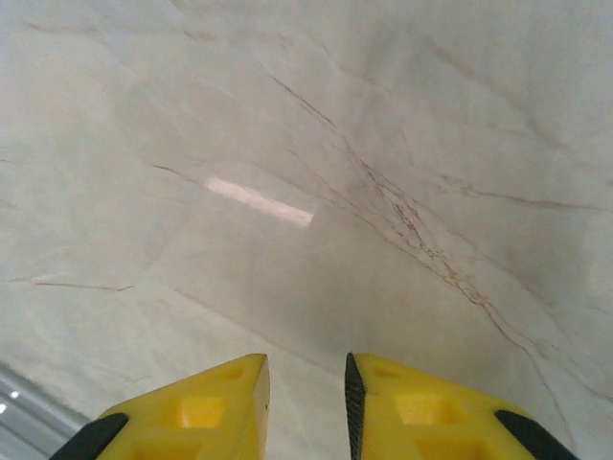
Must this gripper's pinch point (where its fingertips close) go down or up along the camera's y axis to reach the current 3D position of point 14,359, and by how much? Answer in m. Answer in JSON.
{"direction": "down", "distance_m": 0.024}

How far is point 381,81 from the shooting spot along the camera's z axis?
73mm

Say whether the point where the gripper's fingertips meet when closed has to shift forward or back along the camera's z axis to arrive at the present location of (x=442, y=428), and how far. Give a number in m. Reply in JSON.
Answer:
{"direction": "back", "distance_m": 0.034}

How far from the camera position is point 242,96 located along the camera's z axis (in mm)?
85

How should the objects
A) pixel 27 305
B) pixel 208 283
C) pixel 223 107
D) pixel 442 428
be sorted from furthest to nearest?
pixel 27 305 > pixel 208 283 > pixel 223 107 > pixel 442 428

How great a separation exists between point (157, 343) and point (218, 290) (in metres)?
0.038

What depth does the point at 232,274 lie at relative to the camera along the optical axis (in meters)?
0.105

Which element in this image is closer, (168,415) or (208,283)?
(168,415)

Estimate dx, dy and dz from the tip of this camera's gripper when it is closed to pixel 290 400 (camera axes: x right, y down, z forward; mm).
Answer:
(-5, 16, 21)

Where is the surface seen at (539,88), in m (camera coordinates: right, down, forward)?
(0.041, -0.024, 0.064)

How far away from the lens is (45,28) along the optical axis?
9.9 cm

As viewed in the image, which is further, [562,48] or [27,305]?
[27,305]

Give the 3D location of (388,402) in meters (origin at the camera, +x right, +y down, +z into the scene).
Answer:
(0.015, 0.031, 0.067)

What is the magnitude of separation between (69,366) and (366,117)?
15.8 centimetres

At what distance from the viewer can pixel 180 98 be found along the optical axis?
9.1cm

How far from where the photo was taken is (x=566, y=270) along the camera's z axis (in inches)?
2.85

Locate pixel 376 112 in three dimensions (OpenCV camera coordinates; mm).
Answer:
(15, -24, 75)

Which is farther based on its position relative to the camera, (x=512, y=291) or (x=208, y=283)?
(x=208, y=283)

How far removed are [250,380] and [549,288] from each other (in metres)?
0.063

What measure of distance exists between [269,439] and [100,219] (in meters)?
0.090

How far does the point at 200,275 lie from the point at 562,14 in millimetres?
99

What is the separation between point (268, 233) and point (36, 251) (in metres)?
0.098

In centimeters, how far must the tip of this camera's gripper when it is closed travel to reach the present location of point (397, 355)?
2.3

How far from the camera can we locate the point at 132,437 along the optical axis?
2.28 inches

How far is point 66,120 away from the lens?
108 mm

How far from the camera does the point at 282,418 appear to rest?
0.387ft

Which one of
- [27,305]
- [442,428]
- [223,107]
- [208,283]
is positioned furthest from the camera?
[27,305]
